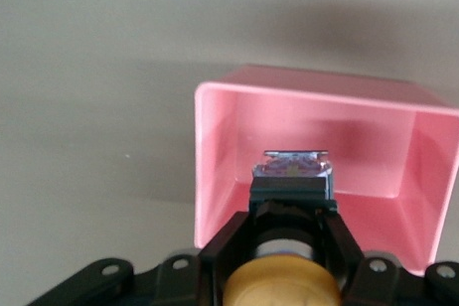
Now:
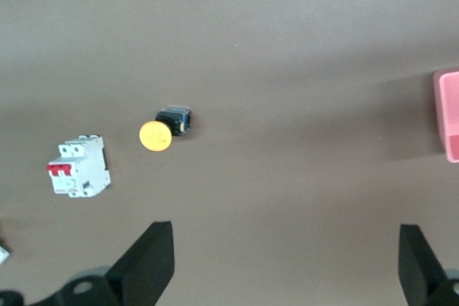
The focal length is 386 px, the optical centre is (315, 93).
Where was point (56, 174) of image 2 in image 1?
out of view
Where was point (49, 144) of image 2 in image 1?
out of view
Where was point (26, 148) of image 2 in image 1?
out of view
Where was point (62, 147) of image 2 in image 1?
out of view
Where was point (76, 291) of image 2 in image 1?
on the gripper
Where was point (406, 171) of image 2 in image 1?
[169, 220]
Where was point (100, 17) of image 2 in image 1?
out of view
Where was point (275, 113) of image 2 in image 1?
out of view
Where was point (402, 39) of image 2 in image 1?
out of view
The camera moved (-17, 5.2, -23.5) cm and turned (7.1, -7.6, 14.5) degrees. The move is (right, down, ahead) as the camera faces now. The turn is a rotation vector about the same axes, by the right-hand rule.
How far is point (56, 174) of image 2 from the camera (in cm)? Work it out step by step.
Match in image 1: out of view, so can't triangulate
Depth ~ 50.2 cm
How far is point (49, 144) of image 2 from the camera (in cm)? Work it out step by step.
Match in image 1: out of view, so can't triangulate
Depth ~ 56.8 cm
